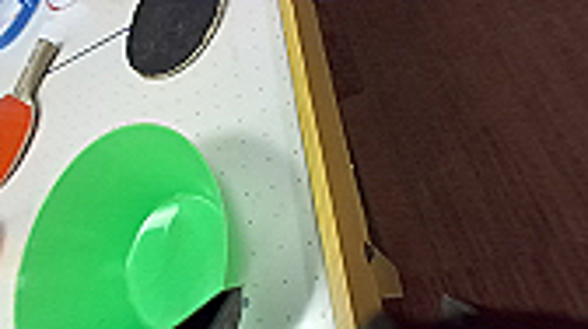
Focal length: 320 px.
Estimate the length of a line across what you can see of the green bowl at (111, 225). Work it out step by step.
Real size ≈ 15.0 cm
Edge pixels: (33, 225), (225, 225)
Apparent size = 225 - 33 = 192 px
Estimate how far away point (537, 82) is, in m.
0.876
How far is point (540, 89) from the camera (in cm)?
86.9
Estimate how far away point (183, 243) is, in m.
0.277
